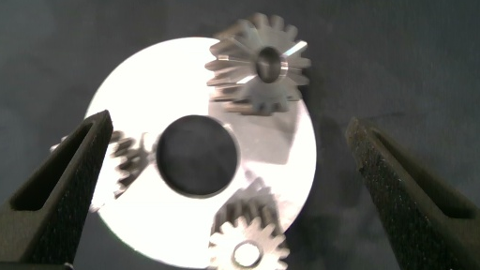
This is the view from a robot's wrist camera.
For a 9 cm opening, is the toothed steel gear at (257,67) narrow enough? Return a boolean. True
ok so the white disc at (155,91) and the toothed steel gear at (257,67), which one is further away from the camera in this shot The white disc.
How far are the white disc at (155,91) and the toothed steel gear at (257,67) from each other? Approximately 7.2 cm.
